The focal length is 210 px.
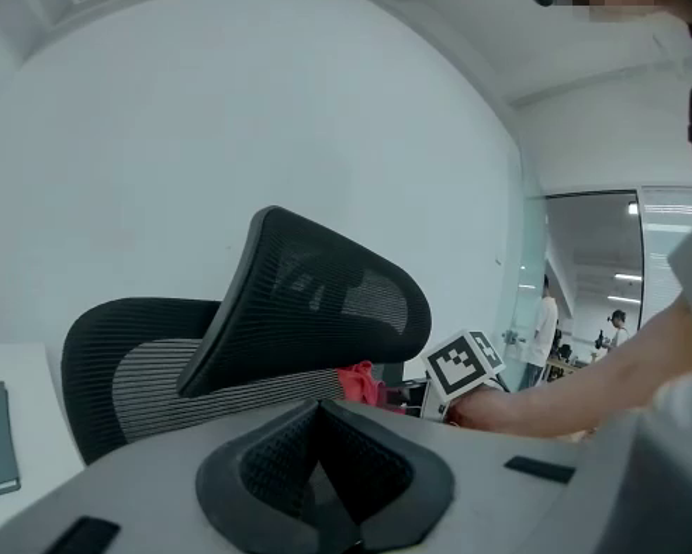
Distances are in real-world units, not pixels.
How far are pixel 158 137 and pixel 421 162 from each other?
2.832 ft

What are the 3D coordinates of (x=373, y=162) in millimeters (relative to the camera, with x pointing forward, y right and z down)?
(665, 96, -376)

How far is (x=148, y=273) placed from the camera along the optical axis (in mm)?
356

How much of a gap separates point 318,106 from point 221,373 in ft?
2.426

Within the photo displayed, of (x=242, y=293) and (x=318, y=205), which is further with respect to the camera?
(x=318, y=205)

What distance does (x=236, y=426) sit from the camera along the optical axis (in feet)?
0.216

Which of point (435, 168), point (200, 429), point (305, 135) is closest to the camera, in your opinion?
point (200, 429)

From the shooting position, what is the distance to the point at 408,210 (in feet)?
2.461

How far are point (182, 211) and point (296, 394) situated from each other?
1.522ft

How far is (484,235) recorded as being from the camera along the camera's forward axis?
3.473 ft

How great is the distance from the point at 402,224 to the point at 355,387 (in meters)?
0.593

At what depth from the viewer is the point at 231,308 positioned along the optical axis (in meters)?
0.104

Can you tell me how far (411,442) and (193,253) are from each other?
0.522m

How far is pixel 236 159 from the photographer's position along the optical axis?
1.489ft

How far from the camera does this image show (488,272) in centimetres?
109.9

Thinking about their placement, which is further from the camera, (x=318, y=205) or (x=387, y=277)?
(x=318, y=205)

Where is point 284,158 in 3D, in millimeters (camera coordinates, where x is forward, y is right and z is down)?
(517, -155, -321)

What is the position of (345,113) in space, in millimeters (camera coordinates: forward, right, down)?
(608, 11, -533)

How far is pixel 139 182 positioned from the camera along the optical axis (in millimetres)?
336

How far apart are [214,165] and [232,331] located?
0.510m

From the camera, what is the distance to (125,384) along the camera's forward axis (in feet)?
0.339

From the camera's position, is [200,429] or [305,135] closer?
[200,429]

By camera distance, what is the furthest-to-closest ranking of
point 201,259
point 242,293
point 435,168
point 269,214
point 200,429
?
point 435,168 > point 201,259 > point 269,214 > point 242,293 > point 200,429
